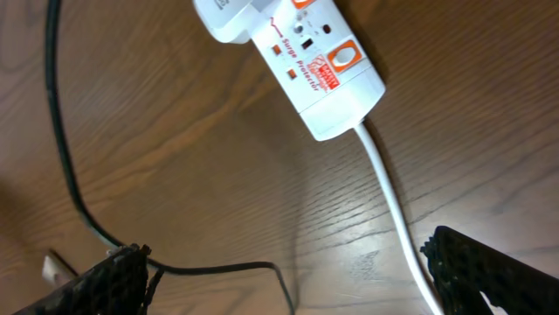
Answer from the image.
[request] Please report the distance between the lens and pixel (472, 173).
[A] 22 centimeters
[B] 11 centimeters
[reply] A
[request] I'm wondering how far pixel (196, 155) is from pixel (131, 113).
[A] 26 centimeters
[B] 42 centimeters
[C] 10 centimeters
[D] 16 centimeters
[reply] C
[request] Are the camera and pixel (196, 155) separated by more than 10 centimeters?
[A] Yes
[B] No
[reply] A
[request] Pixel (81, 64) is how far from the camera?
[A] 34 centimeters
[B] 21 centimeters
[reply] A
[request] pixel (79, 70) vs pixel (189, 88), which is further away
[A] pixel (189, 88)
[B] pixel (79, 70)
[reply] B
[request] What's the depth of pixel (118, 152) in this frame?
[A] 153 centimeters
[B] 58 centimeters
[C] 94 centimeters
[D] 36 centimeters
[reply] D
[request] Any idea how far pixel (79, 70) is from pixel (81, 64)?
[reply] 1 centimeter.
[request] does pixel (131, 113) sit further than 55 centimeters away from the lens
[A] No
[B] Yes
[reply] A
